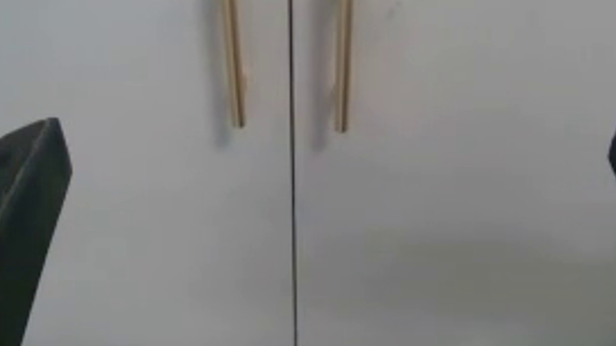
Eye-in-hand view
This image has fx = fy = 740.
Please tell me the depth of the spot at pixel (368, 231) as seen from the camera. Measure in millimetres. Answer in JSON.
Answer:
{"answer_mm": 692}
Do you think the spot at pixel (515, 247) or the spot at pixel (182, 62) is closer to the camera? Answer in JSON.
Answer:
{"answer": "spot at pixel (182, 62)"}
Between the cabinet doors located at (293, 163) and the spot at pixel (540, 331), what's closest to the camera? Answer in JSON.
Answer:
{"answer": "cabinet doors located at (293, 163)"}
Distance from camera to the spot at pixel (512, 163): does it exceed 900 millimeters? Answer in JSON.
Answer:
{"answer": false}
